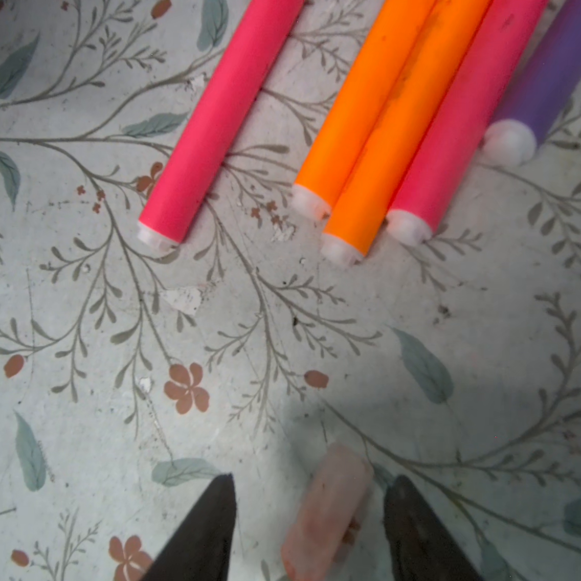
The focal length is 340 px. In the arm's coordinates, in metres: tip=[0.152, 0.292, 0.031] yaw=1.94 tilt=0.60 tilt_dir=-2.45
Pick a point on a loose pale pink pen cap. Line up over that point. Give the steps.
Loose pale pink pen cap: at (328, 520)
Going straight down, the gripper lands at: (317, 476)
Offset right in the image ≈ 0.003 m
Offset up in the image ≈ -0.011 m
Image right, in the arm's axes = (cos(yaw), sin(yaw)) = (cos(1.94), sin(1.94)) = (-0.361, 0.933)
Image up, in the arm's axes = (-sin(yaw), cos(yaw)) = (-0.933, -0.361)
Move = offset right × image right + offset up × image up = 0.003 × (-0.361, 0.933) + (-0.011) × (-0.933, -0.361) = (0.009, 0.007) m
Goal = tip + move = (0.152, 0.292) + (0.009, 0.007) = (0.161, 0.299) m
Distance to move = √(0.009² + 0.007²) = 0.011 m
Already lined up (within 0.02 m)? 0.011 < 0.02, so yes
